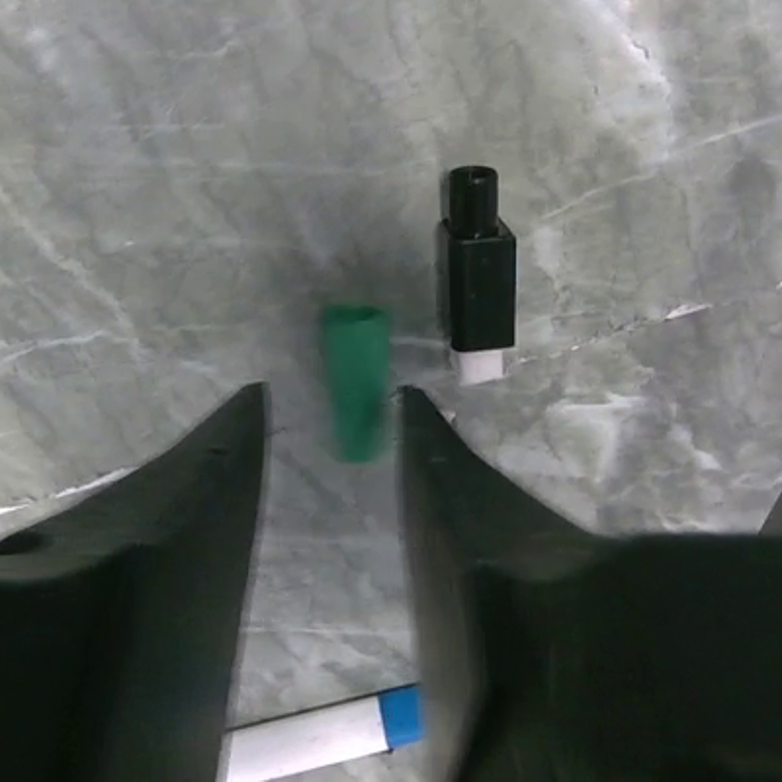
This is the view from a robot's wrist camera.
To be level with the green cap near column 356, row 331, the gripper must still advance 0.9 centimeters.
